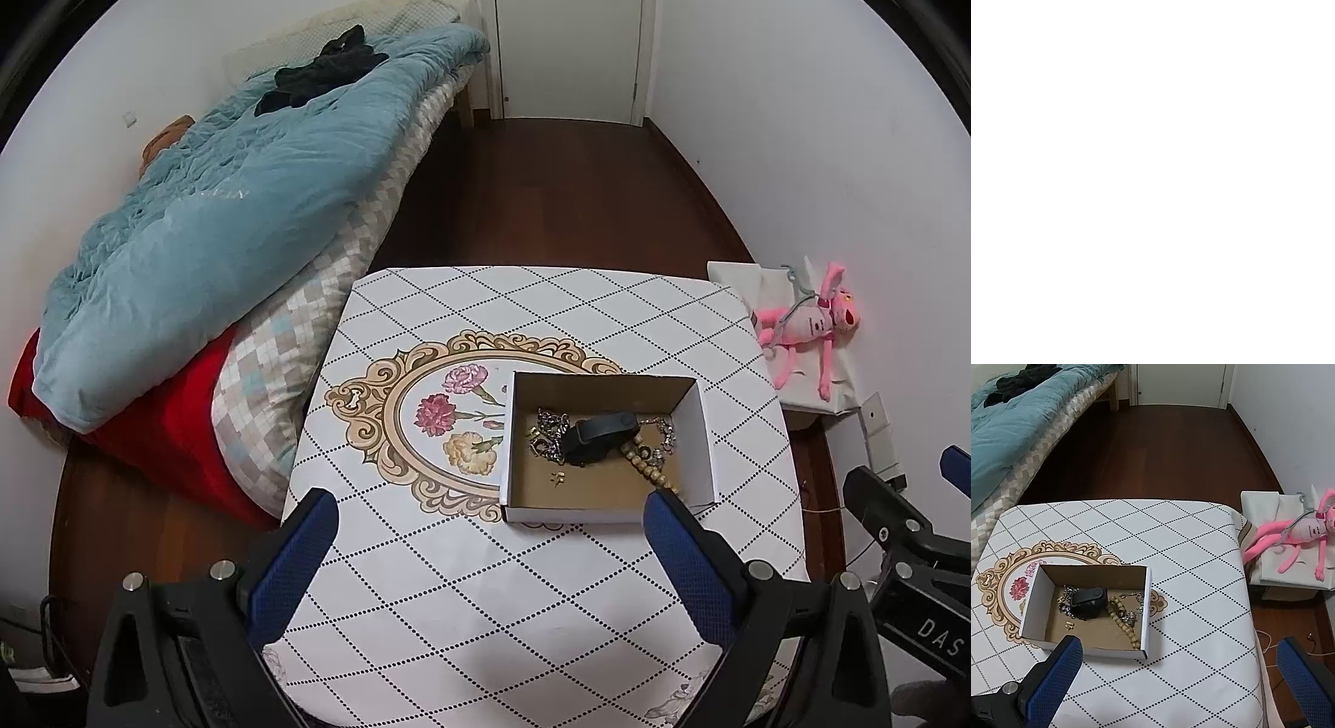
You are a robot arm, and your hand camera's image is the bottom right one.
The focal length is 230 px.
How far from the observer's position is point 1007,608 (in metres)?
0.370

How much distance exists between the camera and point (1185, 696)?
280 mm

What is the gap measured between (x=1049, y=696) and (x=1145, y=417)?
6.932 feet

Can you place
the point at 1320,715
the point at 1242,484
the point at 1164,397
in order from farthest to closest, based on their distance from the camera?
the point at 1164,397
the point at 1242,484
the point at 1320,715

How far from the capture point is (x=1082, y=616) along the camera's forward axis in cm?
35.0

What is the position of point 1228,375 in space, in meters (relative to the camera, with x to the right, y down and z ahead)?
(0.633, -1.616, 1.668)

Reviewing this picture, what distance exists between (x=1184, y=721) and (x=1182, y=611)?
0.173m

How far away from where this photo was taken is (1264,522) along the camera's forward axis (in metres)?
0.792

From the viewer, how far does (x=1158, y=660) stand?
0.315 metres

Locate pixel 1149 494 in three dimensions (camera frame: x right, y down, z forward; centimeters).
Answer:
(-2.0, -26.6, 119.3)

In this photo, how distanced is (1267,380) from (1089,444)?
1.289 metres

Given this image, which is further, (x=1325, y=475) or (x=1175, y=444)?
(x=1175, y=444)

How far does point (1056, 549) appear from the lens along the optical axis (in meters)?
0.443

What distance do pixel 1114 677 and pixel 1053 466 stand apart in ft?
4.756

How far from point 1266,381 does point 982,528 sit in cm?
165.0

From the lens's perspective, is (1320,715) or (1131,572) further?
(1131,572)

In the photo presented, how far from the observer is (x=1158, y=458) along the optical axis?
1.400 m

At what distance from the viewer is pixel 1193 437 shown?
5.171 feet

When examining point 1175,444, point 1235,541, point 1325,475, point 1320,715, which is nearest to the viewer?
point 1320,715

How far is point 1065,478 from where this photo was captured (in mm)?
1307

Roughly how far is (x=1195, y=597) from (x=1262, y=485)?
3.776ft

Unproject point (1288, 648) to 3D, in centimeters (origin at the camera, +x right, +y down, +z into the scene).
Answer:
(6.0, 4.5, 8.4)

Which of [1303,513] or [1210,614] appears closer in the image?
[1210,614]
